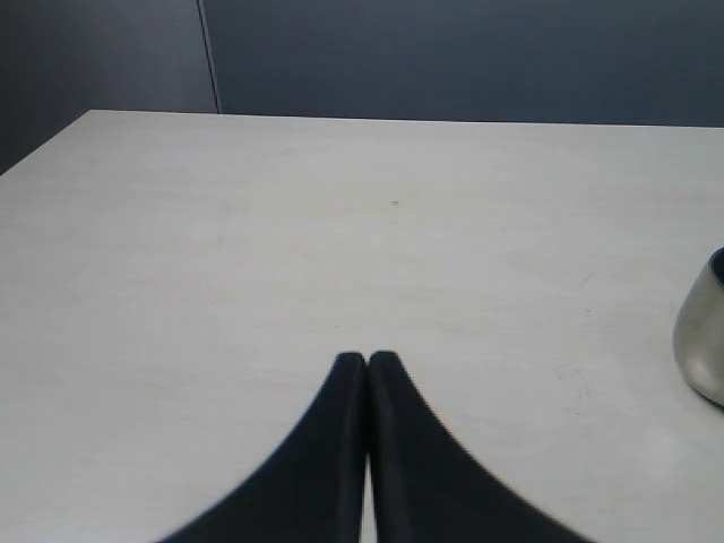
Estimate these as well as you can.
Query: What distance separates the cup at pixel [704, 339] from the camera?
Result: 33.0 cm, roughly.
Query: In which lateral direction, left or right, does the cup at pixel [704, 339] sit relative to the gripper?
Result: Hmm, right.
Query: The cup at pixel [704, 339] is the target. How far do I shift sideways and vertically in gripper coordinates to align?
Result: Move 20.0 cm right and 9.5 cm down.
